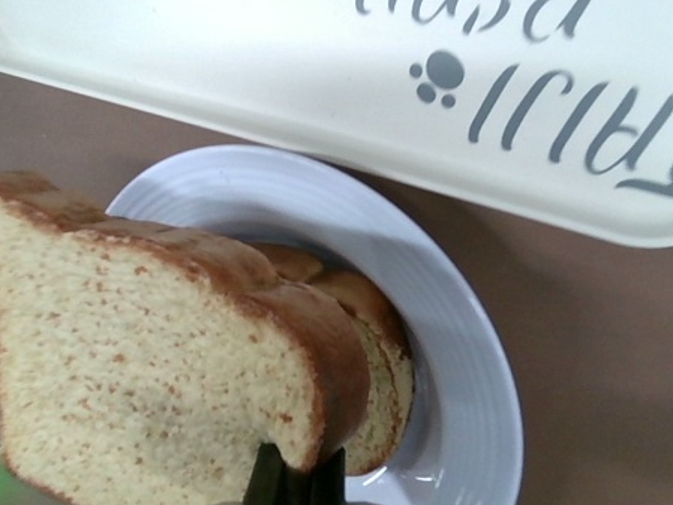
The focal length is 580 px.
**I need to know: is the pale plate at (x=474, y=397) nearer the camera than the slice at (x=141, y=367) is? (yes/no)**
No.

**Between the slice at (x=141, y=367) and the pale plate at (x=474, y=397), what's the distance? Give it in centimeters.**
11.5 centimeters.

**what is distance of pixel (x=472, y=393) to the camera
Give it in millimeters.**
206 millimeters.

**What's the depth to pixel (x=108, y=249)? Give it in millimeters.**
158 millimeters.

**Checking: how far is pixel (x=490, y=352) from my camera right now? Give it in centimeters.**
19.6 centimeters.

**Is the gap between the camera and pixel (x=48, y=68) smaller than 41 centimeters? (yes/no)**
Yes.

